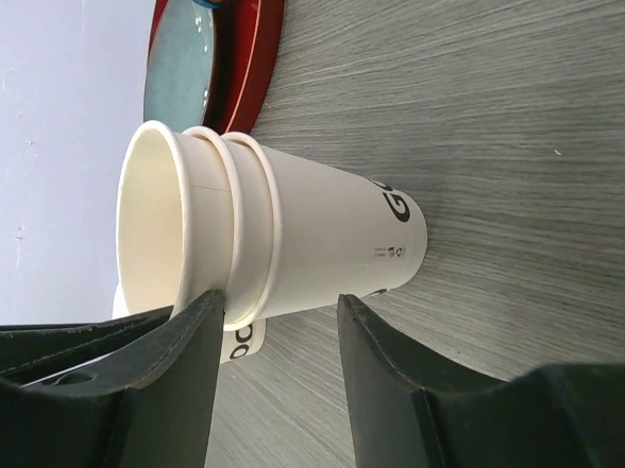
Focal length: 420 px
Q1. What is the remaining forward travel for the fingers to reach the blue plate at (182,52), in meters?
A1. Roughly 0.410 meters ahead of the tips.

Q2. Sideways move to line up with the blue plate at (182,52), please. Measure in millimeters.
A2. Roughly 121 millimeters left for the blue plate at (182,52).

